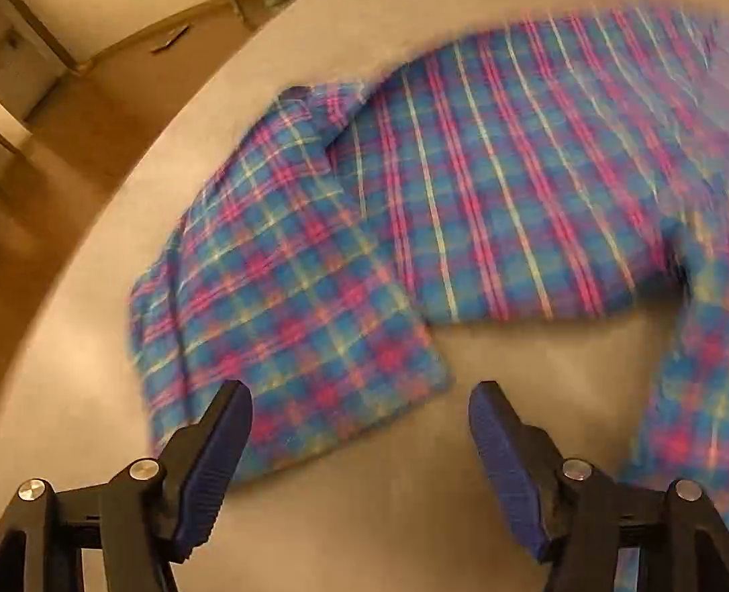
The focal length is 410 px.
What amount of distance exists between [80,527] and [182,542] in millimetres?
23

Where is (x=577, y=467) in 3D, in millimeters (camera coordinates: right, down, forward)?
(44, 36, 73)

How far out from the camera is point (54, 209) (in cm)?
157.2

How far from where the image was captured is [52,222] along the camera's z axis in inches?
59.65

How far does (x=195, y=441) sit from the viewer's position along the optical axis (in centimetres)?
8.3

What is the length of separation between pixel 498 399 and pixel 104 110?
2.603 metres

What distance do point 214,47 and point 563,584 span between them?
2.129 meters

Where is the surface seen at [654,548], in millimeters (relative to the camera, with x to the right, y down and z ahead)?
(57, 51, 55)

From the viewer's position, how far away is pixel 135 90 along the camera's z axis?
1795 mm

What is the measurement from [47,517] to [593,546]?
3.92 inches

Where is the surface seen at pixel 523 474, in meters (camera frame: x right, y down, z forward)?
(0.032, 0.036, 0.074)

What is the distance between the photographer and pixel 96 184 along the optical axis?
57.50 inches

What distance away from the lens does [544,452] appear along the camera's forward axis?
0.079 m

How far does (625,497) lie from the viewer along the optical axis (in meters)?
0.065

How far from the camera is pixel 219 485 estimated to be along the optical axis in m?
0.085

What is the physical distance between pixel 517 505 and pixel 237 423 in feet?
0.234

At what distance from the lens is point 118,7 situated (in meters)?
2.190
